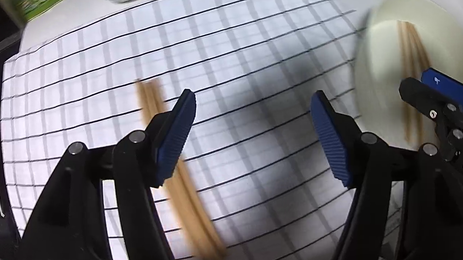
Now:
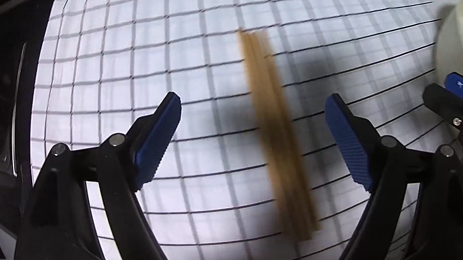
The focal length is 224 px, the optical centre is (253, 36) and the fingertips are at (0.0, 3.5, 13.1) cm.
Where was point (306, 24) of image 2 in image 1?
[198, 66]
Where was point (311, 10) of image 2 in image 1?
[204, 50]
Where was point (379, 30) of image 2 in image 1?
[279, 58]
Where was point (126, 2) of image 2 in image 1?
[54, 62]
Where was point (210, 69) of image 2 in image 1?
[117, 118]
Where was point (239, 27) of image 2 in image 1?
[137, 78]
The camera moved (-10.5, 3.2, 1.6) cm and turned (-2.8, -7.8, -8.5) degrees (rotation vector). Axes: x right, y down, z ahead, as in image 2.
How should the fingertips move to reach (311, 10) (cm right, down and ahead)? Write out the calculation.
In image 1: (204, 50)
Lens distortion: small
With the camera's turn undone = (204, 50) rotated by (2.8, 7.8, 8.5) degrees = (234, 34)
Parallax in x = 234 - 311 = -77 px
Pixels from centre = 234 - 253 = -19 px
Depth = (focal length * move right - pixels from centre * move ahead) / parallax = (224 * (-10.5) - (-19) * 1.6) / (-77) = (-2352 - (-30.4)) / (-77) = -2321.6 / (-77) = 30.2 cm
Right of the camera ≈ 8.1 cm
Down from the camera ≈ -3.7 cm
From the fingertips = (right, down, depth) - fingertips = (8.1, -3.7, 30.2) - (0.0, 3.5, 13.1) = (8.1, -7.2, 17.1) cm
Would the fingertips close on that exact spot? no
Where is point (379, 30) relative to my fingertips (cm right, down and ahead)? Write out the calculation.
In image 1: (279, 58)
Lens distortion: too large to triangulate
Depth by eye ≈ 28.2 cm
Right of the camera ≈ 17.9 cm
Down from the camera ≈ -1.0 cm
From the fingertips = (right, down, depth) - fingertips = (17.9, -1.0, 28.2) - (0.0, 3.5, 13.1) = (17.9, -4.5, 15.1) cm
Would the fingertips close on that exact spot? no
